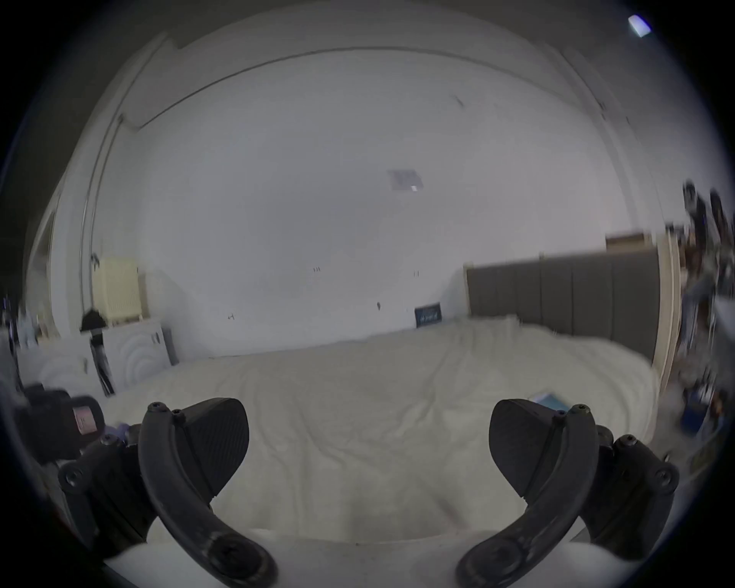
Give the depth of the spot at <357, 127> relative to the camera.
(A) 1.30 meters
(B) 2.47 meters
(C) 8.94 meters
(D) 4.70 meters
Answer:
A
Give the depth of the spot at <372, 194> relative to the camera.
(A) 3.59 meters
(B) 2.19 meters
(C) 1.33 meters
(D) 0.81 meters
Answer:
C
Give the depth of the spot at <342, 463> relative to the camera.
(A) 0.15 meters
(B) 0.23 meters
(C) 0.34 meters
Answer:
C
Give the depth of the spot at <373, 134> relative to the camera.
(A) 1.31 meters
(B) 2.73 meters
(C) 5.66 meters
Answer:
A
Give the depth of the spot at <378, 308> relative to the camera.
(A) 2.95 meters
(B) 1.35 meters
(C) 0.62 meters
Answer:
B
